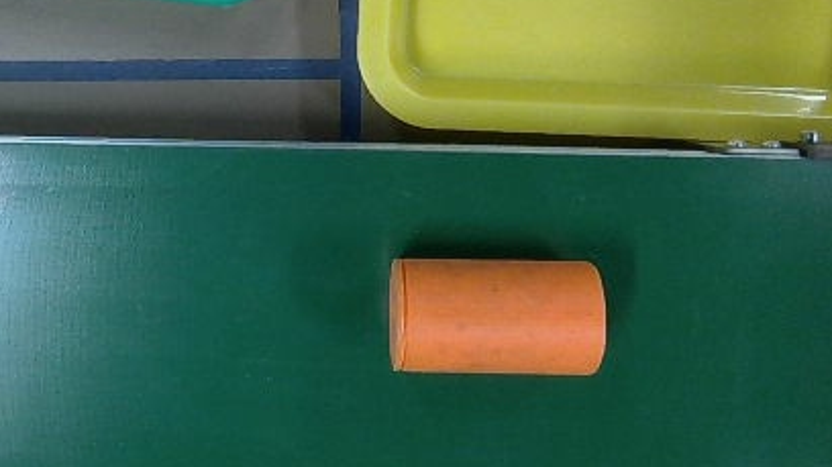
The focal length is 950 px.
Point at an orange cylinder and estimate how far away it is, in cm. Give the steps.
Location: (465, 315)
Opposite edges: (389, 315), (604, 318)
Size in the image = sqrt((604 - 389)^2 + (318 - 315)^2) = 215 px
Real size: about 8.3 cm
Depth = focal length * real size / size in the image = 950 * 8.3 / 215 = 36.7 cm
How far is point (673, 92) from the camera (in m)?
0.45
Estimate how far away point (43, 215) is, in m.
0.40
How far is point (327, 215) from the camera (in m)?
0.40
